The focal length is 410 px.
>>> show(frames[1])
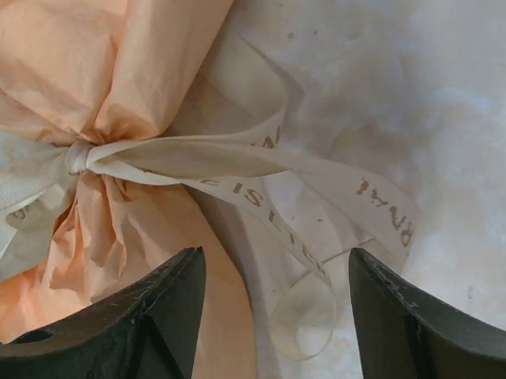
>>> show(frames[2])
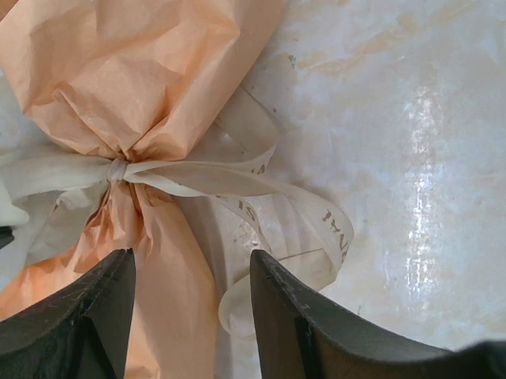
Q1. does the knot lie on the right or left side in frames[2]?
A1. left

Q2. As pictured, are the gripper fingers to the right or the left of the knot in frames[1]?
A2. right

